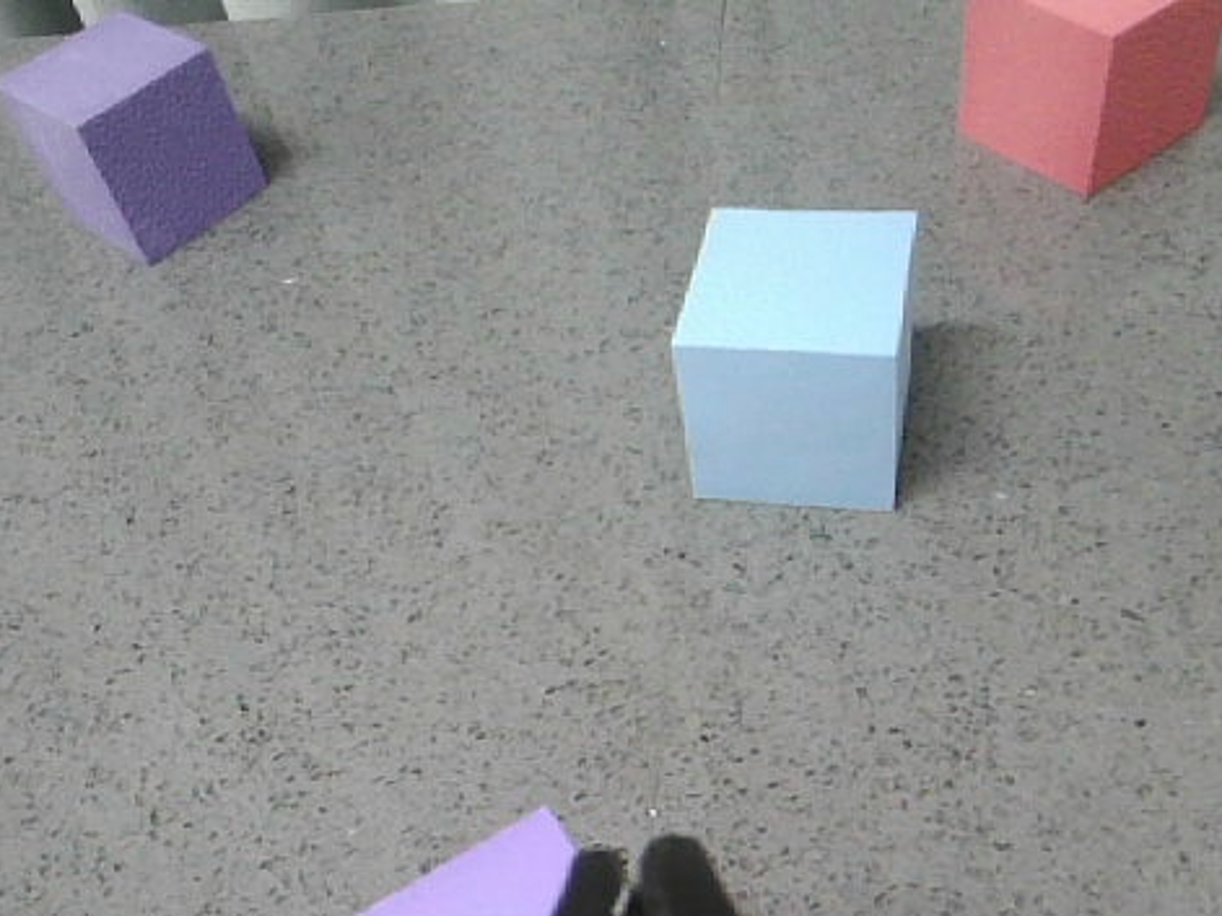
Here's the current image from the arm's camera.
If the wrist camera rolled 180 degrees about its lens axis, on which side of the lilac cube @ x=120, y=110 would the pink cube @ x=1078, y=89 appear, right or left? left
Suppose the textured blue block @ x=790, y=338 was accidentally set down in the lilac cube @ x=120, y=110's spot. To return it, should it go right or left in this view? right
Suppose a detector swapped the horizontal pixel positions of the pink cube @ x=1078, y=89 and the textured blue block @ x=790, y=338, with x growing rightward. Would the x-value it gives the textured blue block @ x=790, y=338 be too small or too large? too large
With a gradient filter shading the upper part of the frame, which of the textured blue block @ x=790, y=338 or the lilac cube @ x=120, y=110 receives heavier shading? the lilac cube
